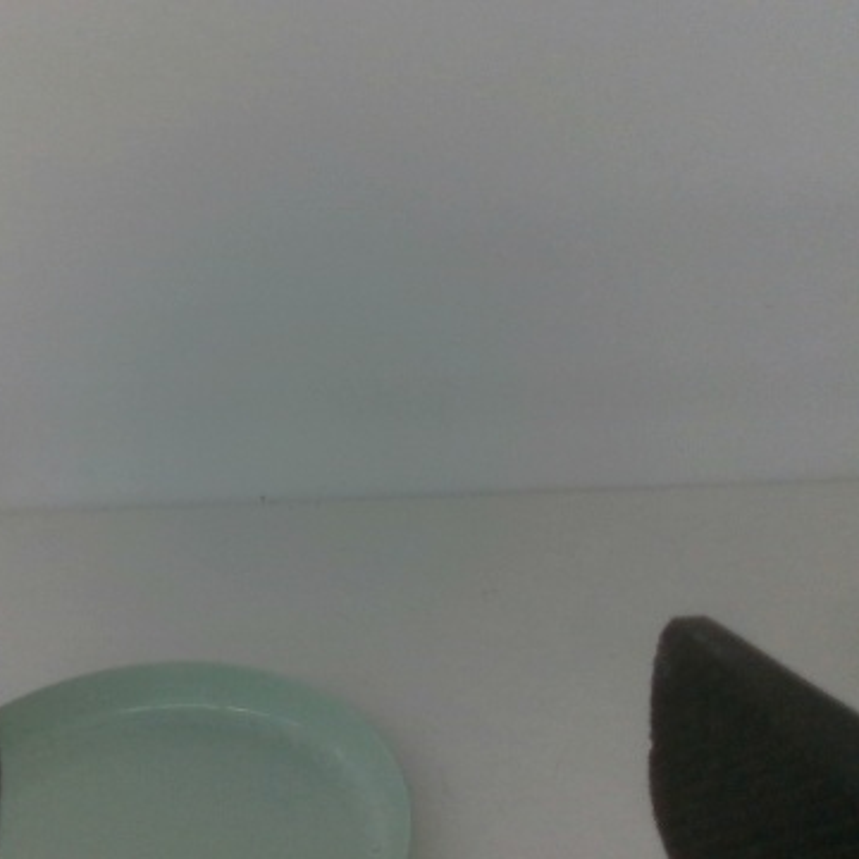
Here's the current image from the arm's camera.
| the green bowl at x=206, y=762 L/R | left |
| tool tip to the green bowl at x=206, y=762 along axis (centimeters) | 24.5 |
